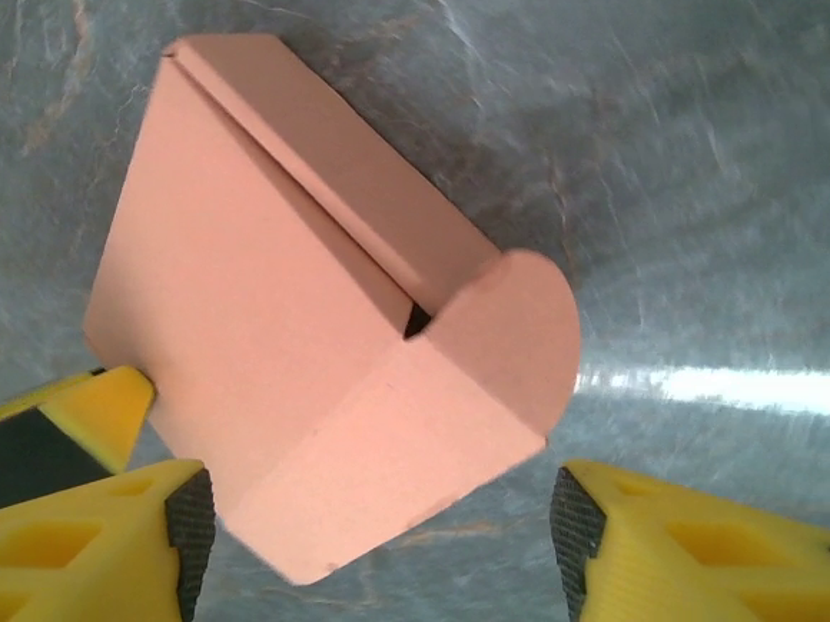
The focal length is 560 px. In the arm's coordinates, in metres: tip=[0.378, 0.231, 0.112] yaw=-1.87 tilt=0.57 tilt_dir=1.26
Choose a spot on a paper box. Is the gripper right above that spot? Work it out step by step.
Paper box: at (279, 243)
Where the gripper would land: (484, 359)
Error right in the image: about -0.058 m
Error up in the image: about 0.016 m
Image right, in the arm's axes = (cos(yaw), sin(yaw)) = (cos(-1.87), sin(-1.87)) = (-0.295, -0.956)
Image up, in the arm's axes = (-sin(yaw), cos(yaw)) = (0.956, -0.295)
Move = error right * image right + error up * image up = -0.058 * (-0.295, -0.956) + 0.016 * (0.956, -0.295) = (0.032, 0.051) m
Goal = tip + move = (0.378, 0.231) + (0.032, 0.051) = (0.410, 0.282) m
Distance to move = sqrt(0.032^2 + 0.051^2) = 0.060 m
Lined up (within 0.02 m)? 0.060 >= 0.02, so no
